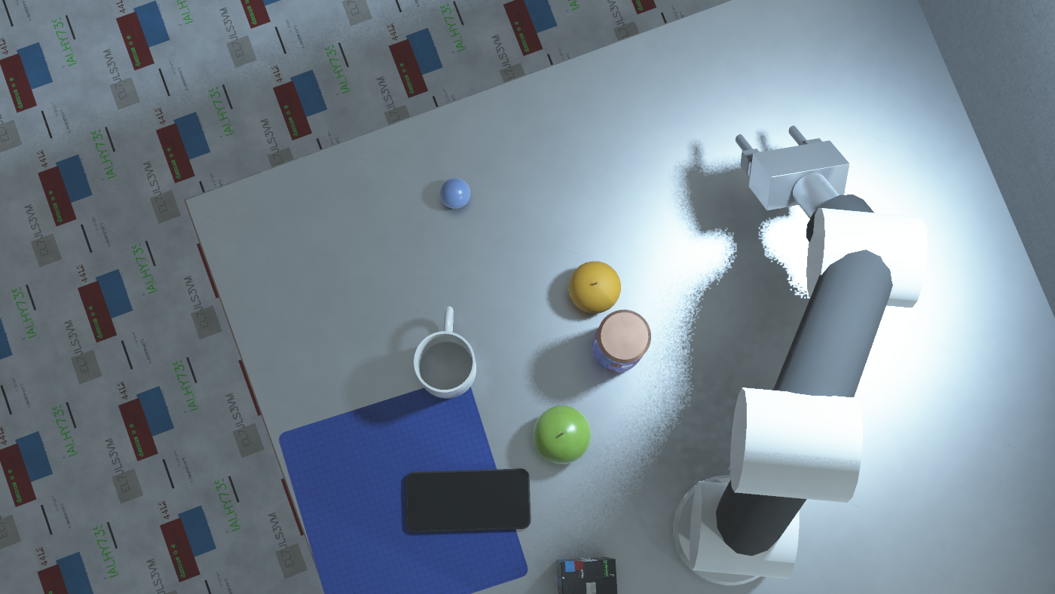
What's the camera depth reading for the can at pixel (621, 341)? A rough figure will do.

Around 1.9 m.

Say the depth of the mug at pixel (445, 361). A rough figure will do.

It's roughly 2.1 m from the lens.

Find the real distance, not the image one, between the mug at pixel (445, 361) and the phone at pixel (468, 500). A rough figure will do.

I get 0.2 m.

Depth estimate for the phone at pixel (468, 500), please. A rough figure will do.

That's 2.0 m.

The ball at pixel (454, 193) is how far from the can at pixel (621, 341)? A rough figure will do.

The distance is about 0.3 m.

